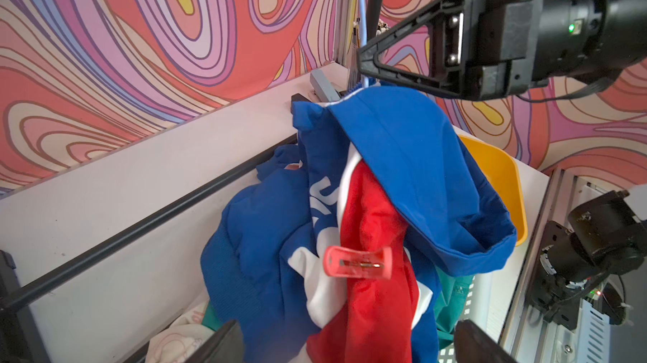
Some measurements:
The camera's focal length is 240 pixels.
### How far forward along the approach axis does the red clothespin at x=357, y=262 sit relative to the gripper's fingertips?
It's 38mm.

